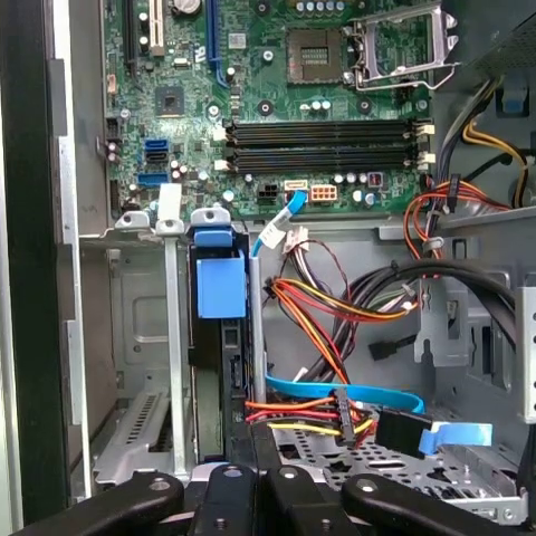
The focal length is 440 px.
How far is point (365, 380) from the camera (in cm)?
35.7
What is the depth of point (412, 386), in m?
0.36
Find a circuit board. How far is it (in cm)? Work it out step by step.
Pixel: (171, 99)
Opposite edges: (106, 109), (430, 109)
Apparent size = 430 - 106 = 324 px
Physical size ≈ 24.6 cm
Depth = focal length · physical size / apparent size = 440 · 24.6 / 324 = 33.4 cm
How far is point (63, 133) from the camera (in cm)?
18.2
